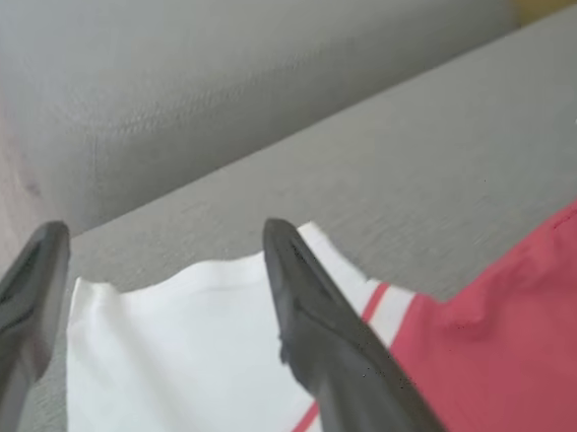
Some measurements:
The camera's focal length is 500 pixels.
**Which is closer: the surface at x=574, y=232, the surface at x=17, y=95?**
the surface at x=574, y=232

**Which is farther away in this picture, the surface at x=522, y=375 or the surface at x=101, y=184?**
the surface at x=101, y=184

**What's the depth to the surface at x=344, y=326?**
about 79 mm

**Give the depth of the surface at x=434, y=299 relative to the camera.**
about 220 mm

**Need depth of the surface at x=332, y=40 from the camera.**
about 504 mm

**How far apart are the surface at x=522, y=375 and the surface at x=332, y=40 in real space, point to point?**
about 385 mm

